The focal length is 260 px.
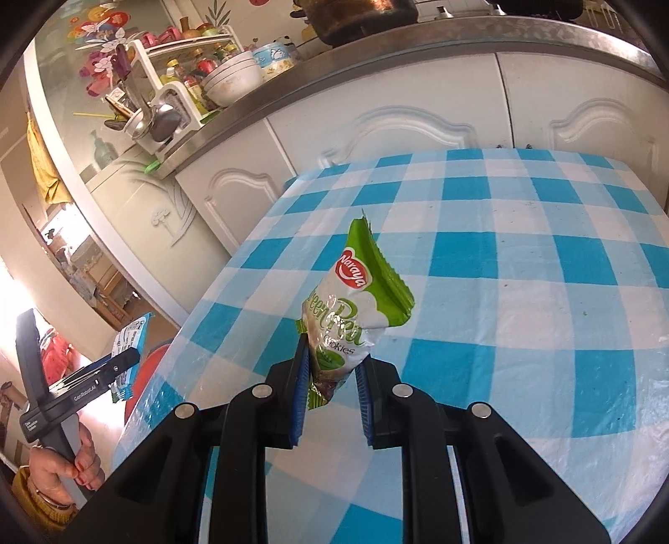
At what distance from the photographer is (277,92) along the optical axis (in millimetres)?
341

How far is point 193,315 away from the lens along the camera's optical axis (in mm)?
280

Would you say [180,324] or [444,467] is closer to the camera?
[444,467]

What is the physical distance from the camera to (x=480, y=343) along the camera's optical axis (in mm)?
139

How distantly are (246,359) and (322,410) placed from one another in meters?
0.087

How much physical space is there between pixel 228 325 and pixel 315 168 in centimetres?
35.0

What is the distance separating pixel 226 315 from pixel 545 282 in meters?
0.294

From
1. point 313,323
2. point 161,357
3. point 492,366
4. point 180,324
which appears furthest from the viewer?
point 180,324

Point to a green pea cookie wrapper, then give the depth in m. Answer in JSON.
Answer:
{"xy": [351, 309], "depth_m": 0.089}

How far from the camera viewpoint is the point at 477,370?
128mm

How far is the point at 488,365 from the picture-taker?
0.127 meters

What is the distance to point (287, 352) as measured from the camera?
0.631 ft

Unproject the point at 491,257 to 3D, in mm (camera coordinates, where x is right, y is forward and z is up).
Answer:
(124, 179, 15)

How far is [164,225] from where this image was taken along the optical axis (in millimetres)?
678

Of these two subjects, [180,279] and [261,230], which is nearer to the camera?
[261,230]

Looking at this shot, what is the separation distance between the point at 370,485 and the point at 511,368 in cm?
10.4

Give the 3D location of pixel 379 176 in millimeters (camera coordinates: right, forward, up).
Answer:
(62, 350, 145)

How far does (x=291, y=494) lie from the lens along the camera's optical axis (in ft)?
0.364
